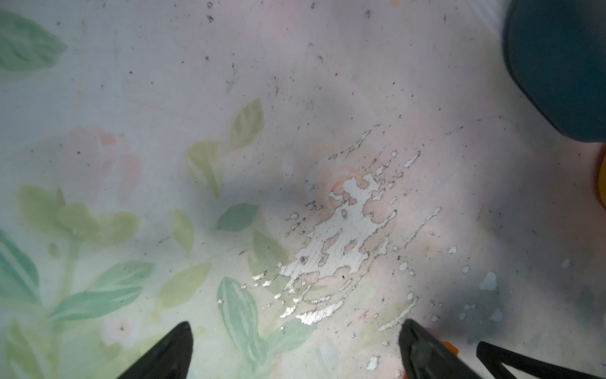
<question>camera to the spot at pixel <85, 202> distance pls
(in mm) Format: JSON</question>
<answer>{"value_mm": 114}</answer>
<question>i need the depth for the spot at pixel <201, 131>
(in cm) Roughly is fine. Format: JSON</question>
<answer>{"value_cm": 12}</answer>
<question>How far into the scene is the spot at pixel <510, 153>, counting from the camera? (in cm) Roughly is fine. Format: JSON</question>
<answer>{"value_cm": 18}</answer>
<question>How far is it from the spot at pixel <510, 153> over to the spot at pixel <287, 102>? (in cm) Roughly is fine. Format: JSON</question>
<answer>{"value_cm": 19}</answer>
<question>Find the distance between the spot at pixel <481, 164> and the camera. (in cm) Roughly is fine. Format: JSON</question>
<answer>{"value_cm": 17}</answer>
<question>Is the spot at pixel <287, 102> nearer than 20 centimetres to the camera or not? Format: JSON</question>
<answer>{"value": true}</answer>
